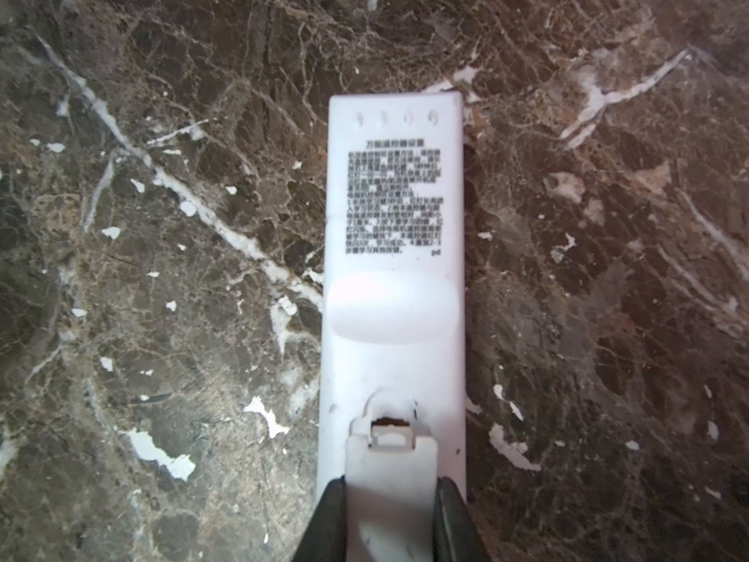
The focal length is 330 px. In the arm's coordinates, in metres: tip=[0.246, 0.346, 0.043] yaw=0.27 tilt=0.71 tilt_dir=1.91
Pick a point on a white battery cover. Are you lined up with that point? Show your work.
White battery cover: pixel (391, 517)
Going straight down, the gripper lands at: (382, 498)
Gap right in the image ≈ 0.003 m
Gap up in the image ≈ -0.005 m
Image right, in the arm's axes = (cos(yaw), sin(yaw)) = (cos(0.27), sin(0.27)) = (0.964, 0.267)
Image up, in the arm's axes = (-sin(yaw), cos(yaw)) = (-0.267, 0.964)
Move = gap right × image right + gap up × image up = 0.003 × (0.964, 0.267) + (-0.005) × (-0.267, 0.964) = (0.004, -0.004) m
Goal = tip + move = (0.246, 0.346) + (0.004, -0.004) = (0.250, 0.342) m
Length of the move = √(0.004² + (-0.004)²) = 0.006 m
Lined up (within 0.02 m)? 0.006 < 0.02, so yes
